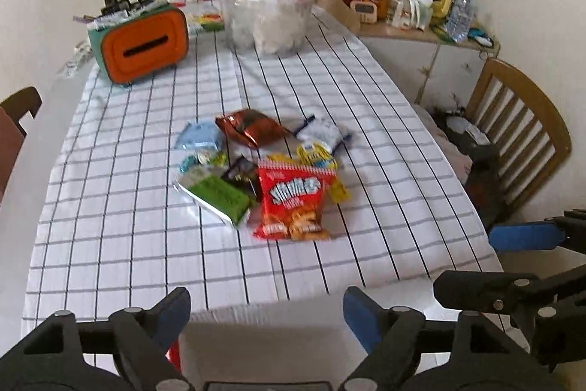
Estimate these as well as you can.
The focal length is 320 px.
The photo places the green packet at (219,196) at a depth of 41.9 cm.
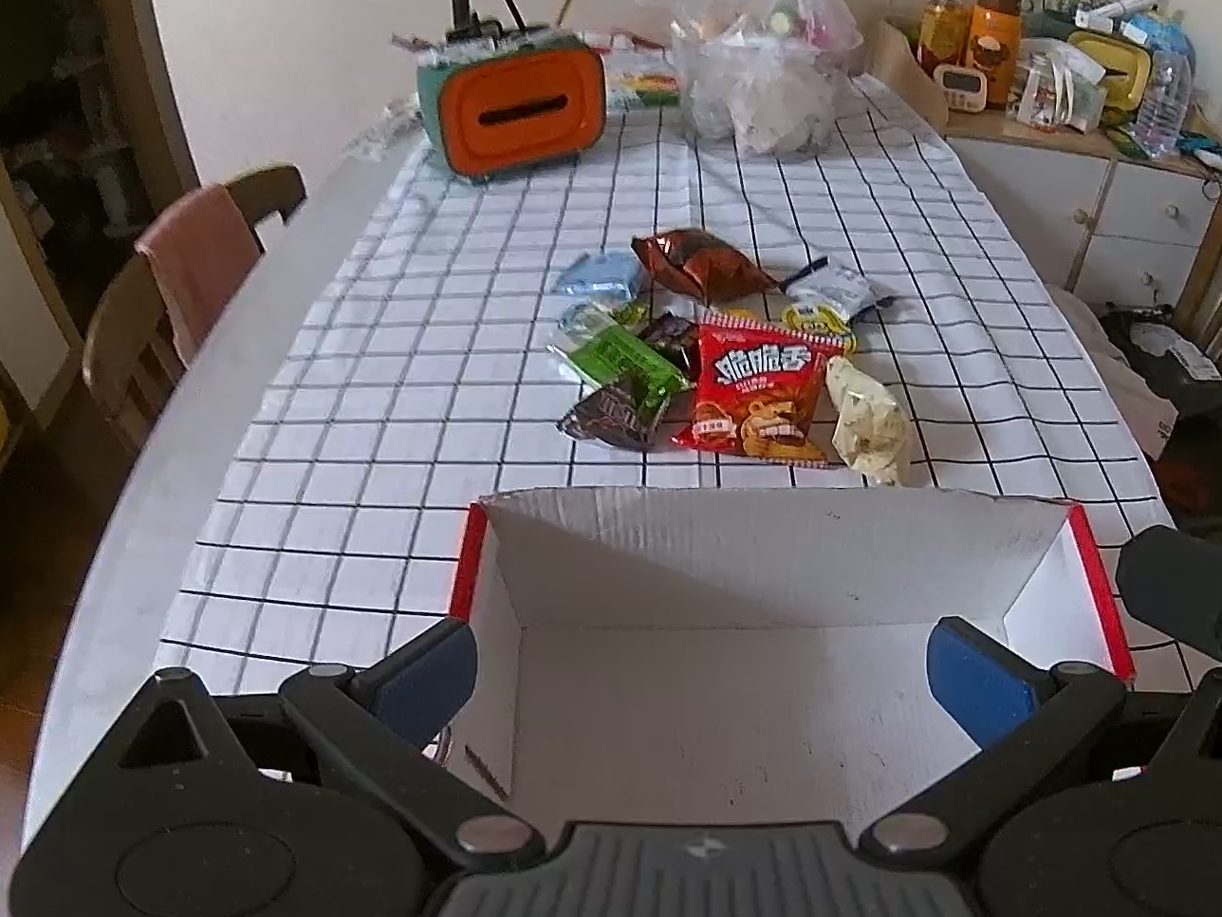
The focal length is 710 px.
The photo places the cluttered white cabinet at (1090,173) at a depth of 88.3 cm.
